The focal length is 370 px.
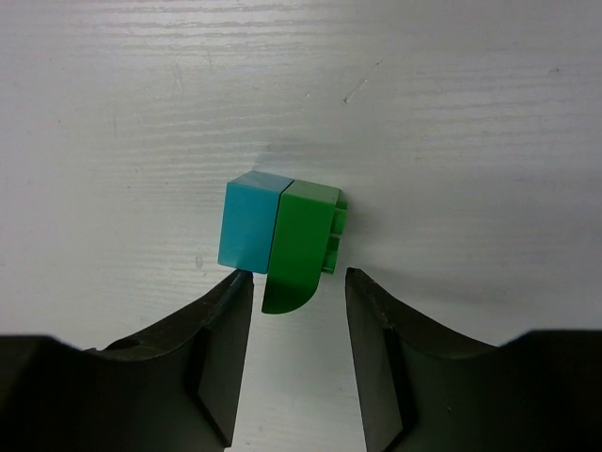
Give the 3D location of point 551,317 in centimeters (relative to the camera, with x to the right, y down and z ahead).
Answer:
(10.6, 3.9, 15.3)

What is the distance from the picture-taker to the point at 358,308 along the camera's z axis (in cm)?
11.7

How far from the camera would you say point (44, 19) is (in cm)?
15.5

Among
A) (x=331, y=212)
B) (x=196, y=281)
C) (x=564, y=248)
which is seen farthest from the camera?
(x=196, y=281)

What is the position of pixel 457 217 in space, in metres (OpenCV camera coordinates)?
(0.064, -0.003, 0.149)

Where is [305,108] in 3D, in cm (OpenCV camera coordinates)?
(0.3, -4.6, 14.7)

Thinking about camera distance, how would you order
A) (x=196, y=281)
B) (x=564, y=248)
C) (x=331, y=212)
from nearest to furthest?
(x=331, y=212)
(x=564, y=248)
(x=196, y=281)

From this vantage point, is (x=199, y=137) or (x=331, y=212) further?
(x=199, y=137)

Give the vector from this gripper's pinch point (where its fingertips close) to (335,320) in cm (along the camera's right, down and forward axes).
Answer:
(1.7, 2.3, 2.1)

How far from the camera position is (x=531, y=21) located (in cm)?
12.7

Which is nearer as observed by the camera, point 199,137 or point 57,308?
point 199,137

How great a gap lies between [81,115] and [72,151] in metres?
0.02

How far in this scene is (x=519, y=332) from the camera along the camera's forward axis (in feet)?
0.52

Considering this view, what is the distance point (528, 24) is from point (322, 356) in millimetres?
157

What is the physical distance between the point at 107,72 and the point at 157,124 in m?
0.03

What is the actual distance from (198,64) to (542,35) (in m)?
0.13

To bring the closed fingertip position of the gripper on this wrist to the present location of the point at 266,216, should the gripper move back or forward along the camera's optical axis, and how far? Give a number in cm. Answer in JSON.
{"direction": "back", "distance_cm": 2.2}

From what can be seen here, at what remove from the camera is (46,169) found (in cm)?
17.4

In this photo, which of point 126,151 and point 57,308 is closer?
point 126,151

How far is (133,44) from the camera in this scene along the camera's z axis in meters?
0.15

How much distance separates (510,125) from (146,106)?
0.479 feet

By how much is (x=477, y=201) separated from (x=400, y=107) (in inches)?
1.88

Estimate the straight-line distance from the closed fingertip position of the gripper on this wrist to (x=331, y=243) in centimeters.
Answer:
2.5

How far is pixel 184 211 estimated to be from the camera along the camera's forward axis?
0.551 ft

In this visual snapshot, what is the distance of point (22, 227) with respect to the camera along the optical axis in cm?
18.5

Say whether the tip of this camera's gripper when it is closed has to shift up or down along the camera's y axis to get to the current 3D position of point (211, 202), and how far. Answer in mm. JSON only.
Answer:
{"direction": "up", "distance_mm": 30}

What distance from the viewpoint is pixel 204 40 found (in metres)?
0.15
